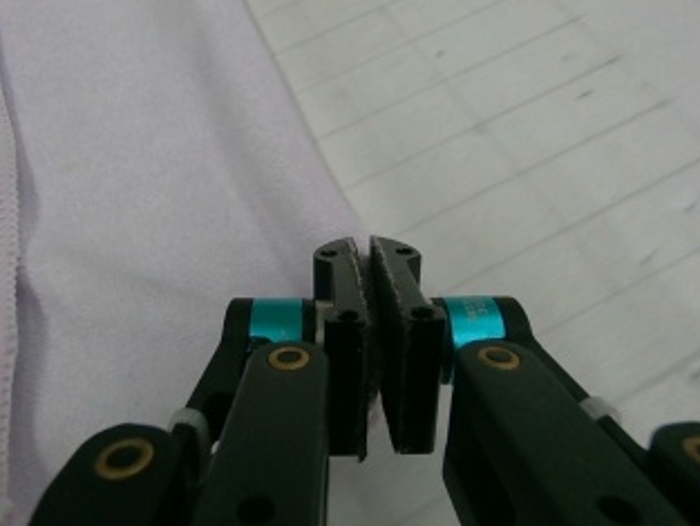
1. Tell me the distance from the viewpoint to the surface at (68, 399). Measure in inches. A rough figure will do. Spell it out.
four inches
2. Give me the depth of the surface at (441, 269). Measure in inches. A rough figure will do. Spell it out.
five inches
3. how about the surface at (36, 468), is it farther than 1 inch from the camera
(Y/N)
Y
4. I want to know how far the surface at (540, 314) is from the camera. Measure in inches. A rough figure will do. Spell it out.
five inches
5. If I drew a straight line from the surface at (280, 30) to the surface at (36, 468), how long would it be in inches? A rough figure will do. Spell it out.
six inches
